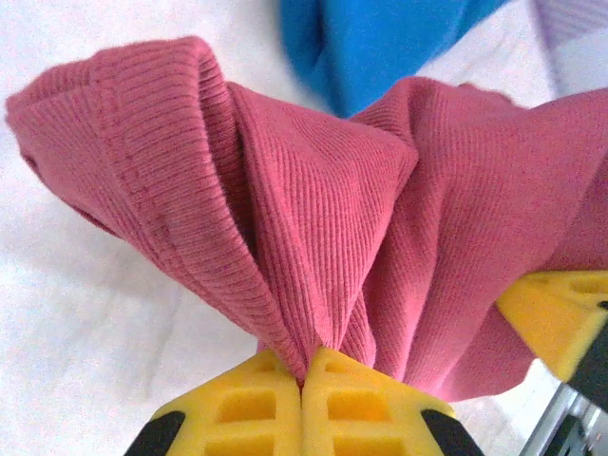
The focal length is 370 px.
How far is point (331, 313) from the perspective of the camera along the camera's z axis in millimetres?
85

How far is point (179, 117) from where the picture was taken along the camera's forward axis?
62 mm

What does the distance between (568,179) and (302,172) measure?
0.10 m

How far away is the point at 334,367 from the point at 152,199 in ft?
0.16

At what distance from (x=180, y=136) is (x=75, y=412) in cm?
16.7

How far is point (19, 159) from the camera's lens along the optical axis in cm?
15.9

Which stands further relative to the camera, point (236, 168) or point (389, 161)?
point (389, 161)

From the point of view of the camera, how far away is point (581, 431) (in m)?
0.42

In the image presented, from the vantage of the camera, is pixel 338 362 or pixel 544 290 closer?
pixel 338 362

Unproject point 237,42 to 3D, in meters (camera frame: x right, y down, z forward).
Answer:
(-0.035, -0.108, 0.214)

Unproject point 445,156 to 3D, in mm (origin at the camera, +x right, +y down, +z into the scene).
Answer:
(44, -22, 113)

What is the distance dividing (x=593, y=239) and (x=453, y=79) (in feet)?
0.78

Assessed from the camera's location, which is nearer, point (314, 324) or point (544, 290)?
point (314, 324)

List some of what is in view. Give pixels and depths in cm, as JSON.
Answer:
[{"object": "ribbed red cloth", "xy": [313, 218], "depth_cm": 8.0}]

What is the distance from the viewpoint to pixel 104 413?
0.17 m

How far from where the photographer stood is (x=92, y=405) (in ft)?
0.56

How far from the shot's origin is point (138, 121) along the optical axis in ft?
0.20

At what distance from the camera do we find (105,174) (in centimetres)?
6.6
